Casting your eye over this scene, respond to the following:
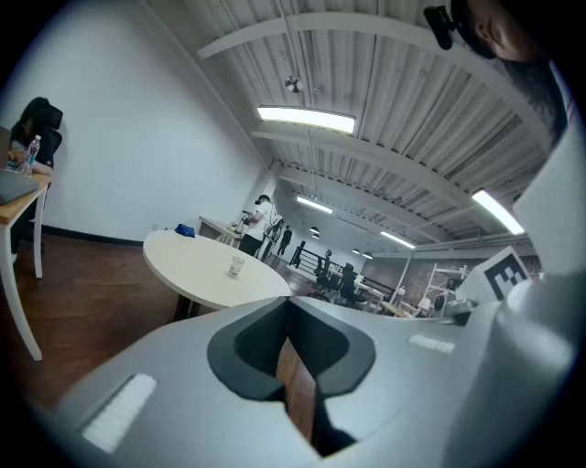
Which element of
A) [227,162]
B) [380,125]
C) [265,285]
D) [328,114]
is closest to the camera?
[265,285]

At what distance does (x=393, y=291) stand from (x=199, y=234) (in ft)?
18.07

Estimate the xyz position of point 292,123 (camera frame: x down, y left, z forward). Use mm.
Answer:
(-1815, -32, 1937)

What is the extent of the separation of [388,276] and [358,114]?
4.51 metres

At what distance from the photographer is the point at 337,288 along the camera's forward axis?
2.88 metres

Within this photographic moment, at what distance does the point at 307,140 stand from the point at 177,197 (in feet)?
6.94

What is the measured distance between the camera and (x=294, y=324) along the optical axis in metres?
0.10

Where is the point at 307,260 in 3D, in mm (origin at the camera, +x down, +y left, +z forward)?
(860, -505, 4153)

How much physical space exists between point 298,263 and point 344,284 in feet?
5.45

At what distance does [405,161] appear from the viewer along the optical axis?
148.3cm

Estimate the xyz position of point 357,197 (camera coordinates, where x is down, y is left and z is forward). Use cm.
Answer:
(-81.0, -153.5, 293.7)

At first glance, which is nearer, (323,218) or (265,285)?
(265,285)

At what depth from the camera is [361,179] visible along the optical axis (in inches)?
102.05

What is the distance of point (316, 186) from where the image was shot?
3.20 m

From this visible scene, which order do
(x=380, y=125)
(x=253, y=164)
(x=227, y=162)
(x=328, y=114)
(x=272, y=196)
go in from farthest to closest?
1. (x=272, y=196)
2. (x=253, y=164)
3. (x=227, y=162)
4. (x=380, y=125)
5. (x=328, y=114)

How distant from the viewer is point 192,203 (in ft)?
6.25

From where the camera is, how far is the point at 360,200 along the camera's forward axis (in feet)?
9.56

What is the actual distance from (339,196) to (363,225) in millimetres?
1694

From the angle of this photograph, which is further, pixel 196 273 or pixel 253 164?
pixel 253 164

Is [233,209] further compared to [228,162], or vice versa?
[233,209]

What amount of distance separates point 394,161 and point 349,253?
10.259ft

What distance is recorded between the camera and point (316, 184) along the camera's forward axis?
3207 mm

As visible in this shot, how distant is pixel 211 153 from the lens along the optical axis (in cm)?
179.3
